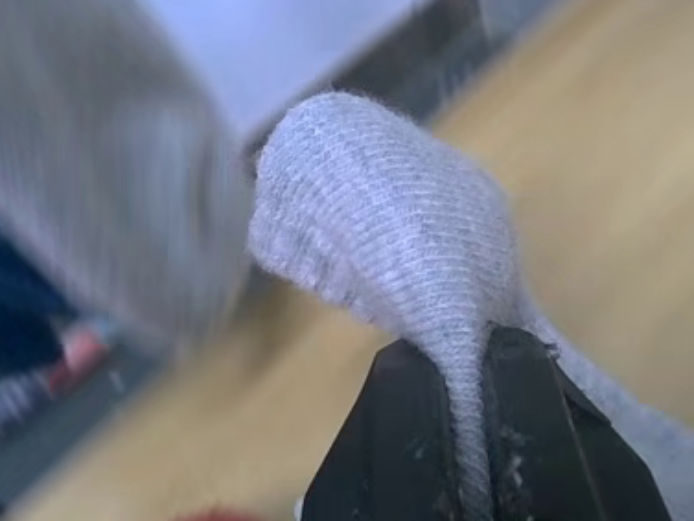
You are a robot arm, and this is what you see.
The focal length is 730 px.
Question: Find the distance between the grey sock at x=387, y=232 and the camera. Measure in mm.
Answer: 93 mm.

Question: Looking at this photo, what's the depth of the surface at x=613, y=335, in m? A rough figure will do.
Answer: Roughly 0.16 m.

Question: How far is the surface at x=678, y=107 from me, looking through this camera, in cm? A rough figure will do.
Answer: Depth: 19 cm.

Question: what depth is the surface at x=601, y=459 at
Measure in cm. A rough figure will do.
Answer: Estimated at 7 cm.

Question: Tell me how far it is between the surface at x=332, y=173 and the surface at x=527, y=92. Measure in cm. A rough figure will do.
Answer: About 13 cm apart.

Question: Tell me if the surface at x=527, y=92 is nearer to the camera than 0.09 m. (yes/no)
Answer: No

